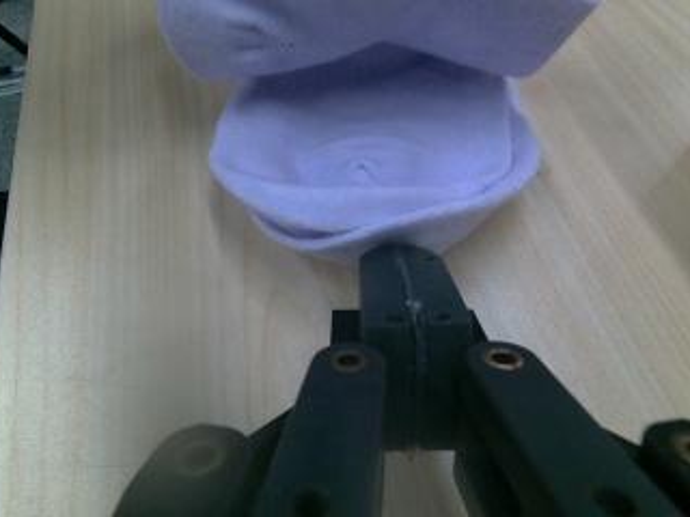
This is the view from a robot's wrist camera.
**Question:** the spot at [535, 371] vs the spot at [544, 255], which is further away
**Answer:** spot at [544, 255]

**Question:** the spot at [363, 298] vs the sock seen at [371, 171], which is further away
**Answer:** sock seen at [371, 171]

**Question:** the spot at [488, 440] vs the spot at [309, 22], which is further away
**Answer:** spot at [309, 22]

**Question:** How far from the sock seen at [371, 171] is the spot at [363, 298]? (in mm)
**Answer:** 35

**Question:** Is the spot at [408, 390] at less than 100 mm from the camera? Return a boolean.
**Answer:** true

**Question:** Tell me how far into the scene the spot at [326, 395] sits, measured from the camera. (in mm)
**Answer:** 61

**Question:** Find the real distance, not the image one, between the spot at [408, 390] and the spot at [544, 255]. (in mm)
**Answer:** 67

